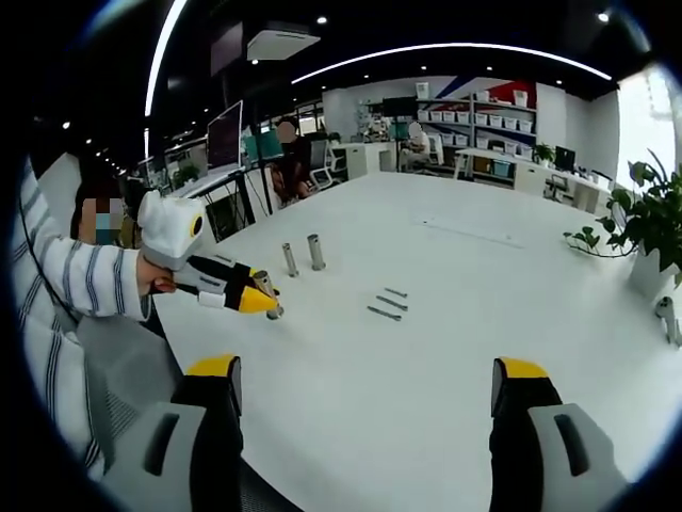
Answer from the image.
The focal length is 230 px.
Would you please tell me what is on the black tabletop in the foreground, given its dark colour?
The tabletop is actually white.

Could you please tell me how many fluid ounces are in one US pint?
16 US fluid ounces

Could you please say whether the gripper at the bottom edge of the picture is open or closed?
The gripper is open, with its two jaws far apart.

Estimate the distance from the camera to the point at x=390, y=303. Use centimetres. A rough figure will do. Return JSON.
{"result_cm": 32}

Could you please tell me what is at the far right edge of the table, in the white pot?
A leafy green plant

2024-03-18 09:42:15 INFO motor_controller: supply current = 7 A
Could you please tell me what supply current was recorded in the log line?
The log line recorded a supply current of 7 A.

